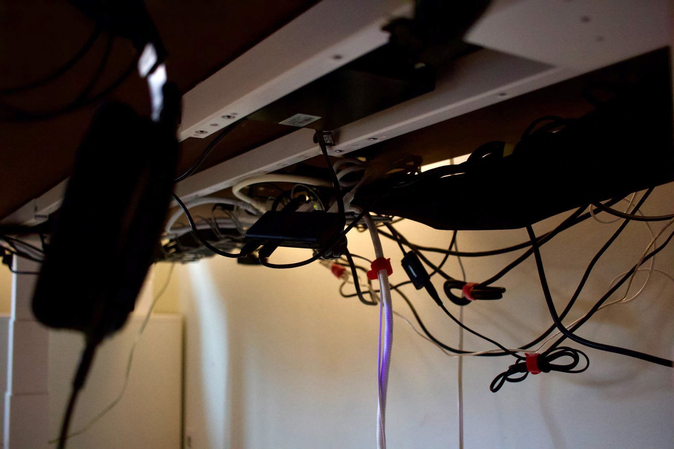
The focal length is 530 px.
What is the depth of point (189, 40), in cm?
59.6
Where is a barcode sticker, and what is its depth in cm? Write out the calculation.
Pixel: (299, 120)
Endpoints: (278, 123), (320, 117)
Size in pixels = sqrt((320 - 278)^2 + (123 - 117)^2) = 42 px
Physical size ≈ 5.5 cm
Depth = focal length * physical size / size in pixels = 530 * 5.5 / 42 = 69.4 cm
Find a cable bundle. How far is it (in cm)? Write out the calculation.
Pixel: (540, 366)
Endpoints: (491, 381), (585, 354)
Size in pixels = sqrt((585 - 491)^2 + (381 - 354)^2) = 98 px
Physical size ≈ 15.1 cm
Depth = focal length * physical size / size in pixels = 530 * 15.1 / 98 = 81.7 cm
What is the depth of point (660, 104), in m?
0.559
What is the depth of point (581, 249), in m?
0.961
